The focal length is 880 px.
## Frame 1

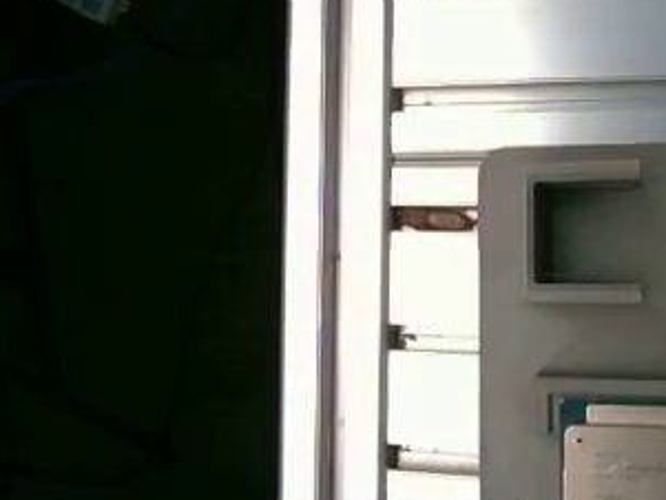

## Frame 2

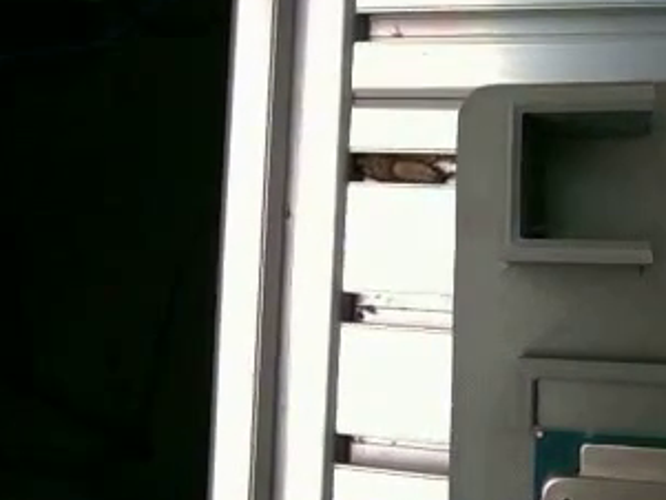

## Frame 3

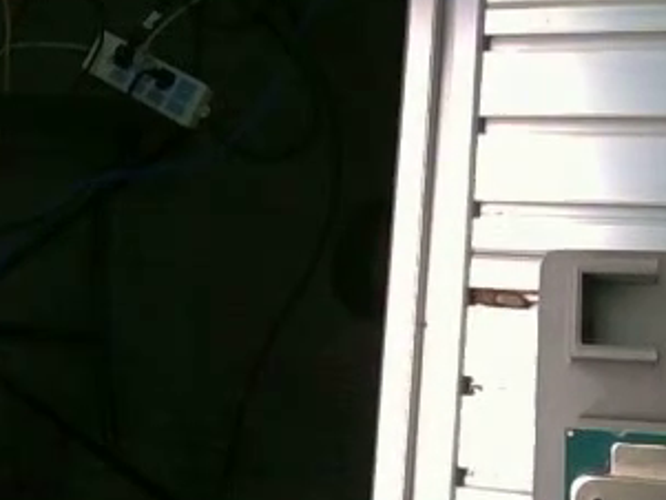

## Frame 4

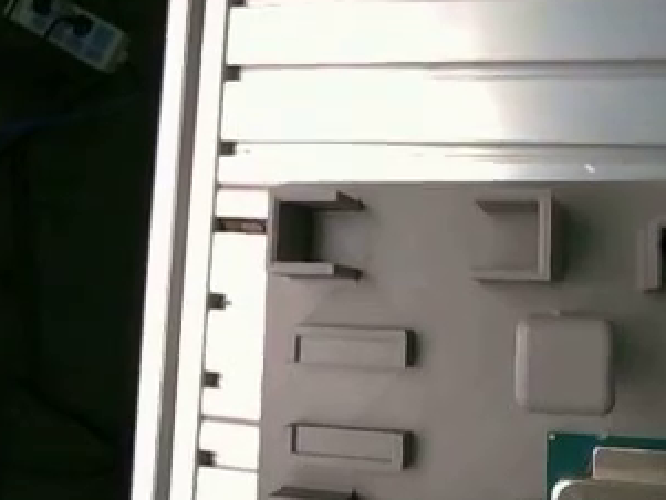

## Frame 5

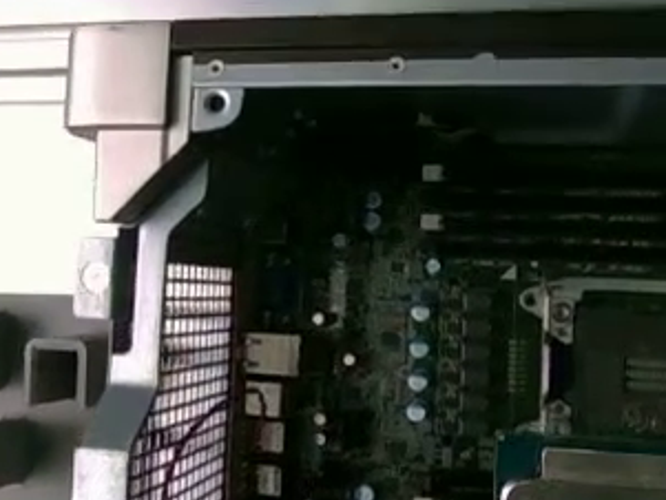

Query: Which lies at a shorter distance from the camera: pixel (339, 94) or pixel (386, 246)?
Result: pixel (339, 94)
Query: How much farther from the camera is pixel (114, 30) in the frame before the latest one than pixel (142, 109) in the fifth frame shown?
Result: 117.1 cm
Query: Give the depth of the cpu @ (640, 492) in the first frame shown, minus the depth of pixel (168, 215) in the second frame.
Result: -87.9 cm
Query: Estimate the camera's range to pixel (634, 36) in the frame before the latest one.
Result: 40.2 cm
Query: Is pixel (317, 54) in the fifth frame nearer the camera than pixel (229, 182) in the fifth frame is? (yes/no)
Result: yes
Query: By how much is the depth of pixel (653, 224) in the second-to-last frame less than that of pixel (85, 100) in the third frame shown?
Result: 109.2 cm
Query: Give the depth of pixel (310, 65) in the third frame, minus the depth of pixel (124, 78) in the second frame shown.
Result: 17.5 cm
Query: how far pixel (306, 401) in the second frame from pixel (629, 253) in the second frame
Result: 10.4 cm
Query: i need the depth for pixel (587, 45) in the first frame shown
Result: 27.8 cm
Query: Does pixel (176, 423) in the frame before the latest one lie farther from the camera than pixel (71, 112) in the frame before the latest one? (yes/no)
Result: no
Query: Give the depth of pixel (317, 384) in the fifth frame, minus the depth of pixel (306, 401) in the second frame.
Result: 12.7 cm
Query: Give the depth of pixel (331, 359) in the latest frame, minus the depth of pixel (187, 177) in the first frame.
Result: -80.4 cm
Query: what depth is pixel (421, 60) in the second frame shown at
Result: 24.4 cm
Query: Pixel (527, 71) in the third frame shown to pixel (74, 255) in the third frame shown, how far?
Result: 111.8 cm
